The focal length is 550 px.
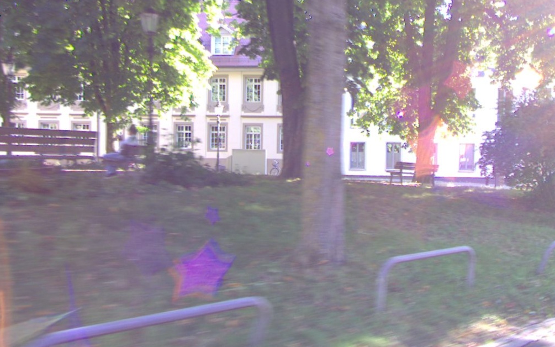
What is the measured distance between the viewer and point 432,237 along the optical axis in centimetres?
846

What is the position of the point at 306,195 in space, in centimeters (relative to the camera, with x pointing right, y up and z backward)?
(32, -24, -616)

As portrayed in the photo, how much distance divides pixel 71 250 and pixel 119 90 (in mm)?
20931

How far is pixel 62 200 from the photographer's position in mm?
6979

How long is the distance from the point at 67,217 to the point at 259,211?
3.06 m

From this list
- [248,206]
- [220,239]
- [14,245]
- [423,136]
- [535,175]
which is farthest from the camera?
[423,136]

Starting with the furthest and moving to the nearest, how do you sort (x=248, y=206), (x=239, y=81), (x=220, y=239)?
(x=239, y=81) > (x=248, y=206) > (x=220, y=239)

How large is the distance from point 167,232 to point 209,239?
0.49 m

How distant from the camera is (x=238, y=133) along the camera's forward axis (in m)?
39.6

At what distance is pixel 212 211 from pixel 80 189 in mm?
1828

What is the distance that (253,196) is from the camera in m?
9.30

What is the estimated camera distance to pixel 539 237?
933 cm

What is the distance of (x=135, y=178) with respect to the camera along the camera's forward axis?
9.38 metres

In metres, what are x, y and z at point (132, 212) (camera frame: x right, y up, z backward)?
(-1.83, -0.47, -6.91)

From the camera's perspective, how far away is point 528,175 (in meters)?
13.7

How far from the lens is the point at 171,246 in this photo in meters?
5.89

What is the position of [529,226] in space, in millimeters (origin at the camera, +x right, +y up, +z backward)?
(4652, -933, -10117)

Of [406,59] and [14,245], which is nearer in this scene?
[14,245]

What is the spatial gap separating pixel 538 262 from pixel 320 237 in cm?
327

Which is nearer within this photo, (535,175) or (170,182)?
(170,182)

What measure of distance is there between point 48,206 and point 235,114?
33344mm

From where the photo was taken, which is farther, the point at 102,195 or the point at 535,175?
the point at 535,175

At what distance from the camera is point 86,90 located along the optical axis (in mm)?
24199
